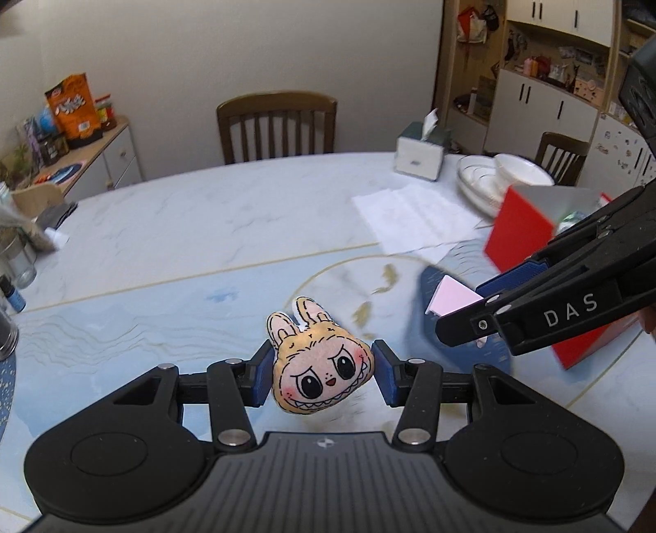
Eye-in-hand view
Input: Give the depth of the spot at pixel x=189, y=220 relative to the camera. I need it in inches. Answer in JSON.
Output: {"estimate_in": 16.9}
Input: Give the depth of the spot at pixel x=526, y=294 relative to the camera. I need it in inches. Answer in JSON.
Output: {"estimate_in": 3.8}
Input: Give the depth of the spot at pixel x=523, y=462 relative to the camera. I need it in inches. Answer in JSON.
Output: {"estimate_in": 1.7}
Input: Give the depth of the spot at pixel x=238, y=399 relative to the camera. I need it in inches. Answer in JSON.
Output: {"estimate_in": 3.0}
Input: Give the depth of the spot at pixel x=203, y=353 relative to the camera. I need it in inches. Answer in JSON.
Output: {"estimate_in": 10.7}
